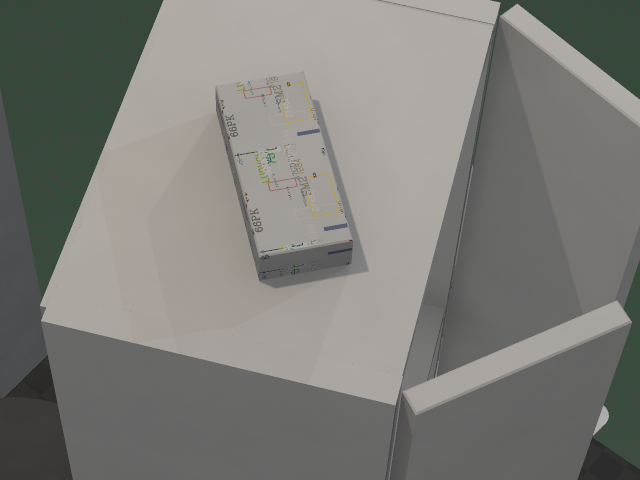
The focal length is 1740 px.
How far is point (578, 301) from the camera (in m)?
1.067
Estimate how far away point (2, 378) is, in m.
2.226
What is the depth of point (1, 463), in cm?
146.2
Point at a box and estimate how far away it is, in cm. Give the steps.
Pixel: (283, 176)
Edge pixels: (235, 187), (330, 163)
Span in the image = sqrt((330 - 235)^2 + (187 - 163)^2) = 98 px
Physical span ≈ 4.9 cm
Distance = focal length * physical span / span in the image = 1740 * 4.9 / 98 = 87.0 cm
